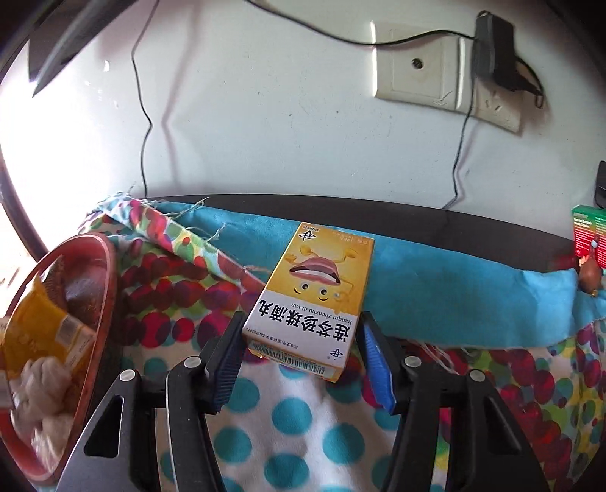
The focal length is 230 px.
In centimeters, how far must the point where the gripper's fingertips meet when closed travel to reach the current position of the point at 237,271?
7.3

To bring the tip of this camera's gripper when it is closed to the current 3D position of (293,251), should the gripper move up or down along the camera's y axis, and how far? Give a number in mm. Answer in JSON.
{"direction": "up", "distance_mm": 40}

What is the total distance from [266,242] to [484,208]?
0.874 ft

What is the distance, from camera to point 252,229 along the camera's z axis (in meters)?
0.211

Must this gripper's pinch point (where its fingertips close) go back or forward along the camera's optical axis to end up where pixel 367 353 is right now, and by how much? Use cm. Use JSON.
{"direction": "back", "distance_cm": 3.3}

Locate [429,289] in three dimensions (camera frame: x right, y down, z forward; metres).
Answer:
(0.098, 0.025, 0.160)

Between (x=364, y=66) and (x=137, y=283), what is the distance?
30.4cm

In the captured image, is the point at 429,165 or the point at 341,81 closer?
the point at 341,81

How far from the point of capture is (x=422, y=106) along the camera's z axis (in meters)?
0.170

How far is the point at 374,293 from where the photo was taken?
0.163 metres

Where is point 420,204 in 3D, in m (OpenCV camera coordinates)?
(0.143, -0.063, 0.250)

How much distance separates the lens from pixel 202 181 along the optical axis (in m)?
0.296

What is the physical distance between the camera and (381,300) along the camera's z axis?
15.8 centimetres

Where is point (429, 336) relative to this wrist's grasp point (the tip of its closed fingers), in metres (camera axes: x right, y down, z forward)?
(0.084, 0.017, 0.005)

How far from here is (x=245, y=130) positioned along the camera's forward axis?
9.19 inches

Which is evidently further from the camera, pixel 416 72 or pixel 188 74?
pixel 188 74

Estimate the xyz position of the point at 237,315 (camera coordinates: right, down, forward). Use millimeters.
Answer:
(-32, 29, 110)

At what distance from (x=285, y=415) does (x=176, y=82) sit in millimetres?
346

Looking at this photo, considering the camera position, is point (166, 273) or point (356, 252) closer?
point (356, 252)

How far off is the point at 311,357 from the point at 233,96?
0.259m

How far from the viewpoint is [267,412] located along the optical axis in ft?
0.368

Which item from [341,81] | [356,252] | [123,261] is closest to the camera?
[356,252]

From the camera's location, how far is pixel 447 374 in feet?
0.223

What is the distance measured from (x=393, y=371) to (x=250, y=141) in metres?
0.262

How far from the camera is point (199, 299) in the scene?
16.9 cm

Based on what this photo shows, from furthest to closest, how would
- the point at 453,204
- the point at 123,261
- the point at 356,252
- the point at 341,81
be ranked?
the point at 453,204, the point at 123,261, the point at 341,81, the point at 356,252

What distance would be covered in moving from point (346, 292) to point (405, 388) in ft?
0.192
